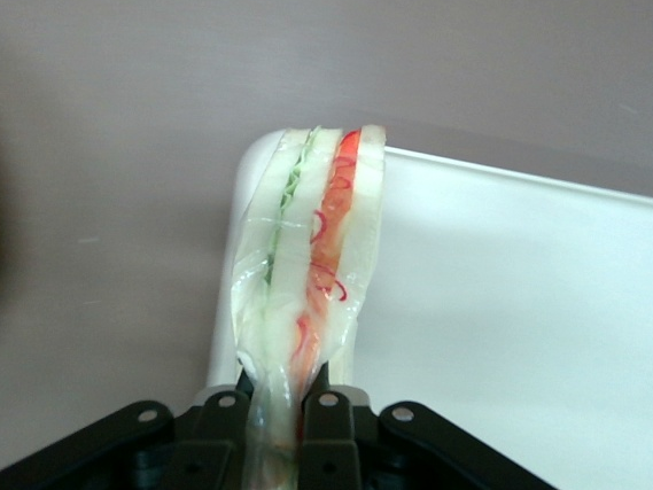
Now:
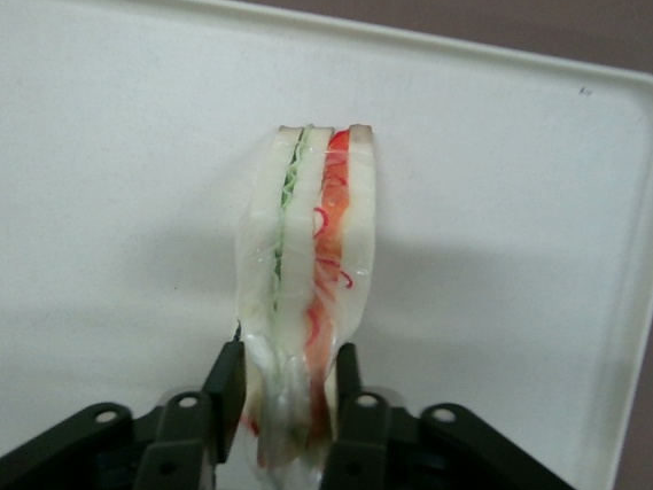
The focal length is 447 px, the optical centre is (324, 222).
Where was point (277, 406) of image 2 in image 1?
moved
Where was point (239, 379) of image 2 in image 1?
on the gripper
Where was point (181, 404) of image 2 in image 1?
on the gripper
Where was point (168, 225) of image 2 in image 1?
[413, 310]
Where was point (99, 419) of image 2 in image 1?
on the gripper
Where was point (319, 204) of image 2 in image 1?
moved
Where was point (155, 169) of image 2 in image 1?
[410, 271]
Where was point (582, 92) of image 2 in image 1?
out of view
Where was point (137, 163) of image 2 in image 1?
[397, 267]
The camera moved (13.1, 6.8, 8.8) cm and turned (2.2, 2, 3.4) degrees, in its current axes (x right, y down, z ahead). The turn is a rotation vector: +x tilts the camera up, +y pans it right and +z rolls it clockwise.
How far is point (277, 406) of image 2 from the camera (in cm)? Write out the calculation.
Same point in image 1: it moved, so can't triangulate
Depth by eye ≈ 14.7 cm
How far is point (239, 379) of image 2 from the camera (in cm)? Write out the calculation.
Same point in image 1: it moves with the camera, so can't triangulate
Depth by eye ≈ 14.7 cm
